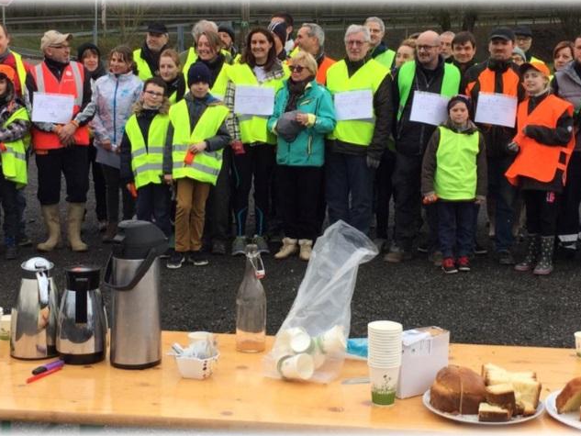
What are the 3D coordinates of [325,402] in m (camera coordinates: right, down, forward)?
(0.11, 0.58, 2.86)

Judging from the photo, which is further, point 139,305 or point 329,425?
point 139,305

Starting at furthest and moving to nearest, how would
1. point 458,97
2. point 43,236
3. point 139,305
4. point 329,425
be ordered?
1. point 43,236
2. point 458,97
3. point 139,305
4. point 329,425

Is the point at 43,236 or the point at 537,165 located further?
the point at 43,236

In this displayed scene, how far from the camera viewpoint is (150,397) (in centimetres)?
289

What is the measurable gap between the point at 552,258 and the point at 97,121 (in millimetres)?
4044

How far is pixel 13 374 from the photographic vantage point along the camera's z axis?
3.13 metres

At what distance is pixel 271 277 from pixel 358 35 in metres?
2.10

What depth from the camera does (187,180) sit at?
7387 millimetres

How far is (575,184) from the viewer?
749cm

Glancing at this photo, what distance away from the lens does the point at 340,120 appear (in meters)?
7.49

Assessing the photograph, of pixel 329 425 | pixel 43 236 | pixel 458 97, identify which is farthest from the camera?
pixel 43 236

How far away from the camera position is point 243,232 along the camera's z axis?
813 cm

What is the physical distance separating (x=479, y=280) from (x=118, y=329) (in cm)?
450

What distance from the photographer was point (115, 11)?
23.4 m

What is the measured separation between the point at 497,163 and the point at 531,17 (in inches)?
665

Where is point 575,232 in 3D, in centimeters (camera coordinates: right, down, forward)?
(241, 12, 767)

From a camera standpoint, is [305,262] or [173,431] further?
[305,262]

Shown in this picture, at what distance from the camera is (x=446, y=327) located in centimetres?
599

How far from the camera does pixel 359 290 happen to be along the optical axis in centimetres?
686

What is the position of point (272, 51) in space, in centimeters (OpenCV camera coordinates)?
(-16, -141, 772)

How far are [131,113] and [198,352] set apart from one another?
16.5ft

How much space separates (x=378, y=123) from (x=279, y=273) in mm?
1464
